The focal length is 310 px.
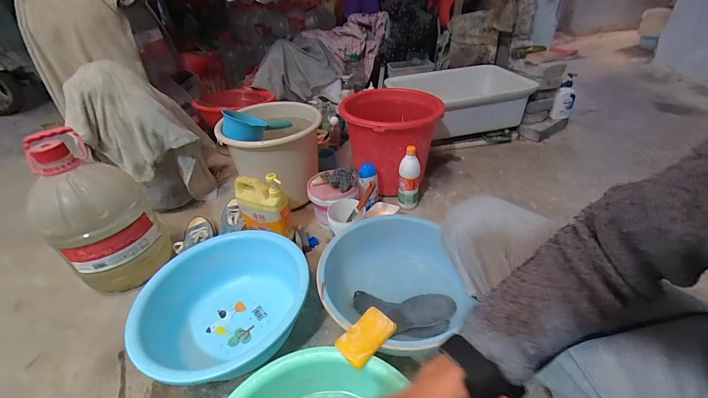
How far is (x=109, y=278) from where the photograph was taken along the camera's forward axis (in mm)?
805

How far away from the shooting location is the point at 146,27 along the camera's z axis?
1.243 metres

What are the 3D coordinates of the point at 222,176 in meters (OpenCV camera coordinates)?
(-0.561, -0.095, 1.316)

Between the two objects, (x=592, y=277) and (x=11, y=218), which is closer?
(x=592, y=277)

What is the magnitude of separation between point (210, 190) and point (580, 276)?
117.6 centimetres

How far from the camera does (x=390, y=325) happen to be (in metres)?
0.553

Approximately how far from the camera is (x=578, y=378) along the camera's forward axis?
333mm

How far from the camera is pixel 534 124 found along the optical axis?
1.411m

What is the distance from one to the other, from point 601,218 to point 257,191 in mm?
738

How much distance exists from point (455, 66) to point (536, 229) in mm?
1453

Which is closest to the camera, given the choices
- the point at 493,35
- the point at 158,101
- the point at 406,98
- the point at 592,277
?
the point at 592,277

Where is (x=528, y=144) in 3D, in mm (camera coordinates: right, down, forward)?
(783, -245, 1381)

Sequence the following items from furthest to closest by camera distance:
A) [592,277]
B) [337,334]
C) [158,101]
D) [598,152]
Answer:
[598,152] > [158,101] > [337,334] > [592,277]

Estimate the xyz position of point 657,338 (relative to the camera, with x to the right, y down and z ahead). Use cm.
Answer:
(31.2, 14.4, 31.6)

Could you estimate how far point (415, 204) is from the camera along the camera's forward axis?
1.041 meters

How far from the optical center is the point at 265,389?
512 millimetres

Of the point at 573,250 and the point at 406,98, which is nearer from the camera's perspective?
the point at 573,250

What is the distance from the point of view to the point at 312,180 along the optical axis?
95.9 centimetres

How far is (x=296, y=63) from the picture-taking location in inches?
59.07

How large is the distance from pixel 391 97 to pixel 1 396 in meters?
1.281

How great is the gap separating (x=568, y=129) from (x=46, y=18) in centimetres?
205.6

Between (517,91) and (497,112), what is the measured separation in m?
0.112

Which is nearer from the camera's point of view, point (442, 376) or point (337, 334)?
point (442, 376)
